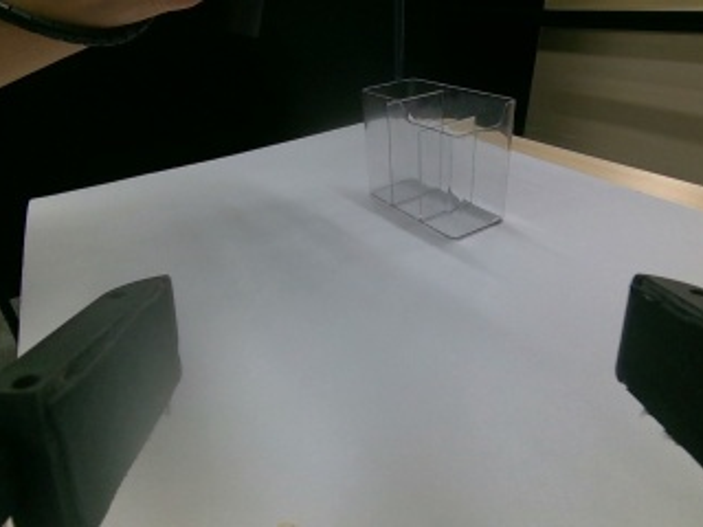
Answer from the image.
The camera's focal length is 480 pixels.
camera-to-pixel <385, 174> distance: 42.9 centimetres.
closest to lens, pixel <528, 231> or pixel <701, 66>: Pixel <528, 231>.
pixel <442, 218> observed depth: 38.1 centimetres.
pixel <673, 383> vs pixel <244, 479> closest: Pixel <673, 383>.
pixel <91, 486> range from camera: 6.2 centimetres.
3D dist pixel <701, 66> to pixel <528, 231>: 123.2 centimetres.
range pixel <673, 383> to pixel <91, 486>: 8.8 centimetres.
